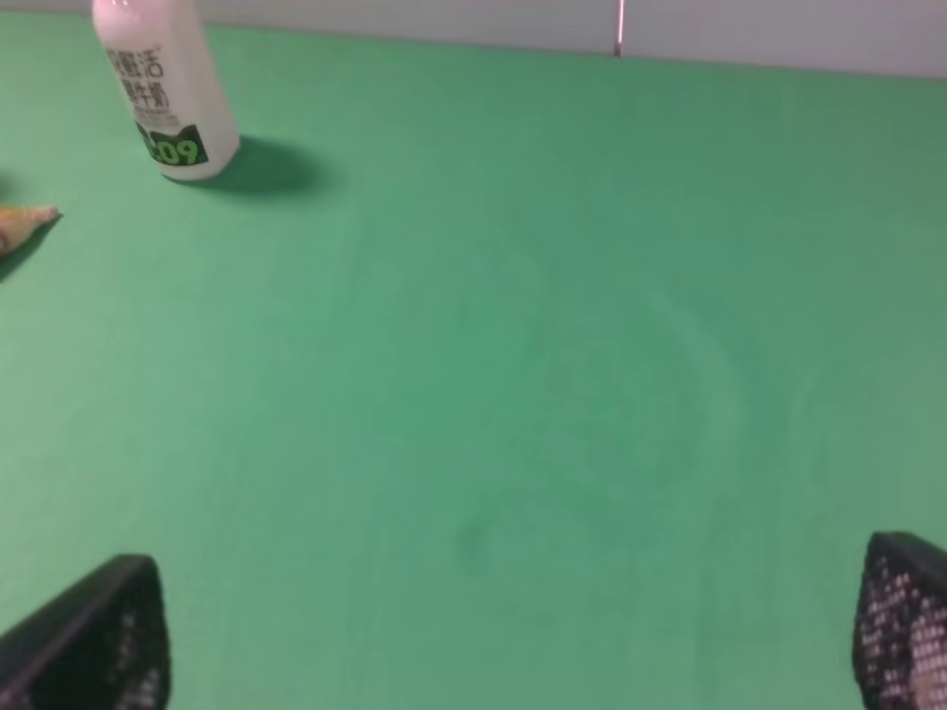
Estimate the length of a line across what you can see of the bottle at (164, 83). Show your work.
Actual size ≈ 5.5 cm
Edges: (126, 97), (214, 67)
Size in the image = √((214 - 126)² + (97 - 67)²) = 93 px
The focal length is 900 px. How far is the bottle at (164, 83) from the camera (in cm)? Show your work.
Distance from the camera = focal length × actual size / size in the image = 900 × 5.5 / 93 = 53.2 cm
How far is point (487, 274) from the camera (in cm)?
51.9
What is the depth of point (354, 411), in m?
0.46
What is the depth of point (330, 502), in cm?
42.3
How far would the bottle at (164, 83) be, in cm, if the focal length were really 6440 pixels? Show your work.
Distance from the camera = focal length × actual size / size in the image = 6440 × 5.5 / 93 = 380.9 cm
